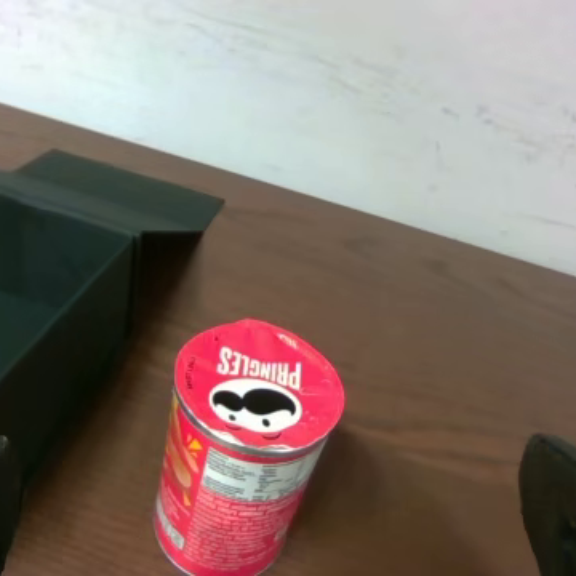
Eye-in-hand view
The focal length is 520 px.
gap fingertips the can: 3.7 inches
